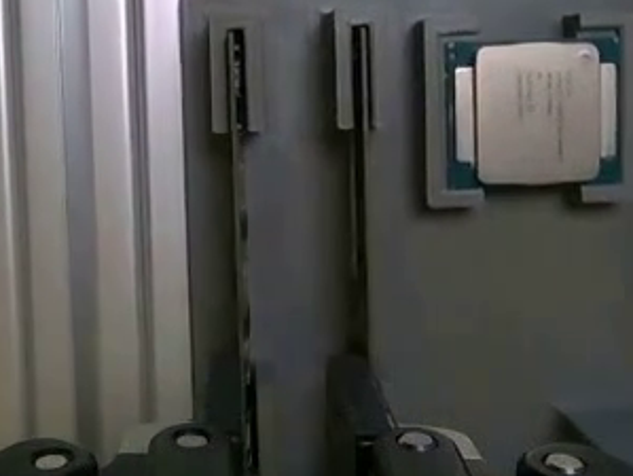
**Camera-to-grey tray at (x=494, y=324) range?**
27.9 cm

**How far into the scene is the spot at pixel (x=449, y=364), counting from the camera?**
28.0 cm

**How far does the camera sit from the spot at pixel (x=420, y=180)?**
26.9 cm

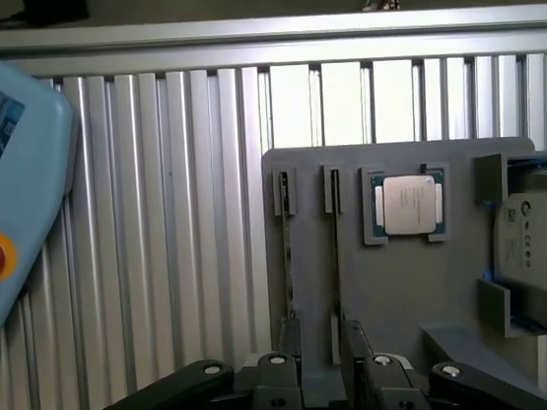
**Camera-to-processor at (x=407, y=205) range?**
27.7 cm

**How far into the scene is the spot at pixel (x=360, y=48), counting from the camera?**
29.9 cm

**How far does the camera sit from the ram at (x=335, y=265)?**
29.4 cm

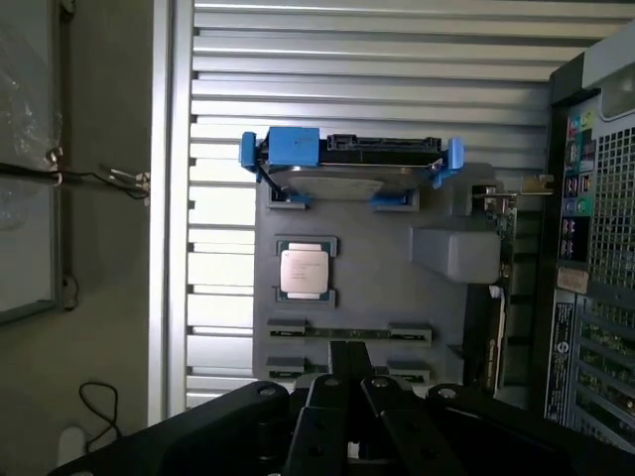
**Camera-to-loose processor chip at (x=304, y=271) range?**
34.4 cm

**How far into the scene is the spot at pixel (x=385, y=105), counting from the camera?**
35.9 cm

**How far does the camera sit from the green expansion card at (x=501, y=297)?**
28.2 cm

